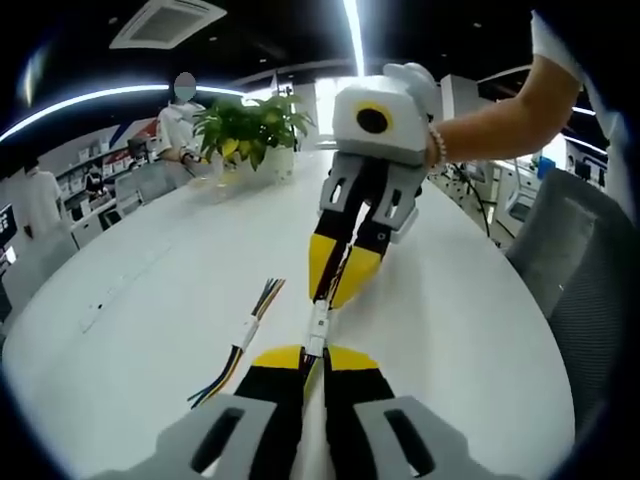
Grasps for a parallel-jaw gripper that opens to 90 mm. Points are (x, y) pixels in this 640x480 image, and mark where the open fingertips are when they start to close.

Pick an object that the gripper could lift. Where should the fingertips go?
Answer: [[239, 318], [269, 326]]

